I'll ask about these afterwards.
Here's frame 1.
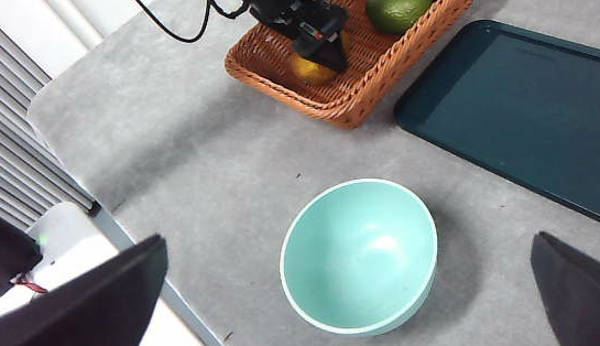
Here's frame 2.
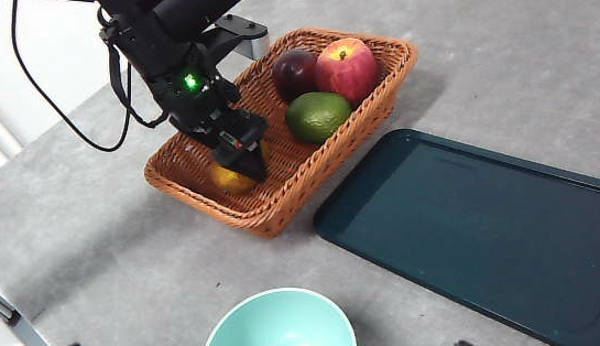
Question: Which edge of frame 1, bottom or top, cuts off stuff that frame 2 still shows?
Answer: top

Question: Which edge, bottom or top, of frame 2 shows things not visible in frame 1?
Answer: top

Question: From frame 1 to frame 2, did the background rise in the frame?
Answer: no

